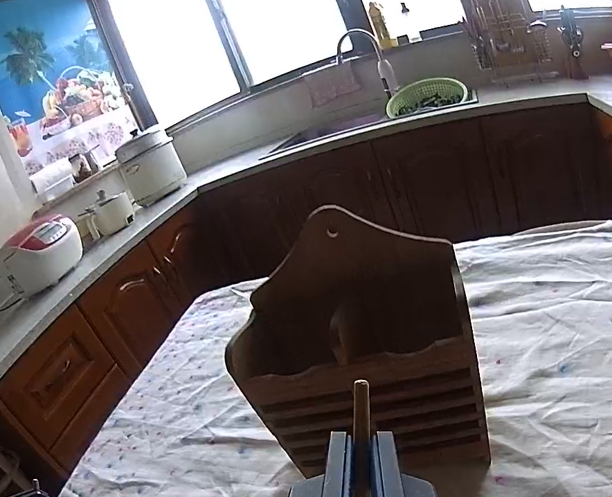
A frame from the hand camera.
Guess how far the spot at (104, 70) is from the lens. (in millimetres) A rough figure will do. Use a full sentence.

The z-distance from the camera to the spot at (104, 70) is 2156 millimeters.

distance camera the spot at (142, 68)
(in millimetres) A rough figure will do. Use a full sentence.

The spot at (142, 68) is at a depth of 2306 millimeters.

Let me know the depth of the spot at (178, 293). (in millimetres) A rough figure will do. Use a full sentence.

The distance between the lens and the spot at (178, 293) is 1468 millimeters.

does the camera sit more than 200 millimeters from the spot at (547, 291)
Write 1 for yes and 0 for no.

1

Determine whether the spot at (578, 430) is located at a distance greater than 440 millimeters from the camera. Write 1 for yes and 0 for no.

0

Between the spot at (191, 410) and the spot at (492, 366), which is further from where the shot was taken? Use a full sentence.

Out of the spot at (492, 366) and the spot at (191, 410), the one further from the camera is the spot at (191, 410).

